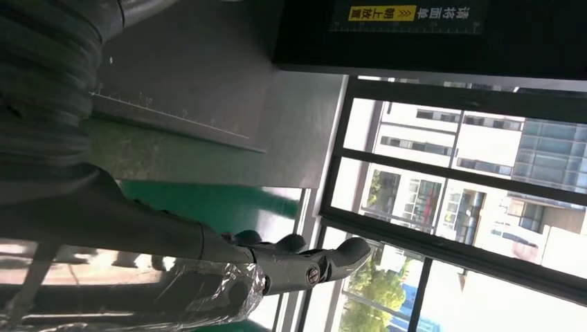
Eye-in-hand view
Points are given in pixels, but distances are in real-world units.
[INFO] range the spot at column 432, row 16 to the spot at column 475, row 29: 5.3 centimetres
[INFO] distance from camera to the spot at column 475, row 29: 35.2 centimetres
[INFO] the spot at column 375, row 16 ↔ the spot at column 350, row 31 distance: 3.7 centimetres
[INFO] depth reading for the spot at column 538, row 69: 32.7 centimetres
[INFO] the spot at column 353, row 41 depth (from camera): 41.9 centimetres
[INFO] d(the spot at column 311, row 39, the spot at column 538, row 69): 28.6 centimetres
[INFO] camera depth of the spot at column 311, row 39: 44.9 centimetres
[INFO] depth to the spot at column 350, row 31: 42.1 centimetres
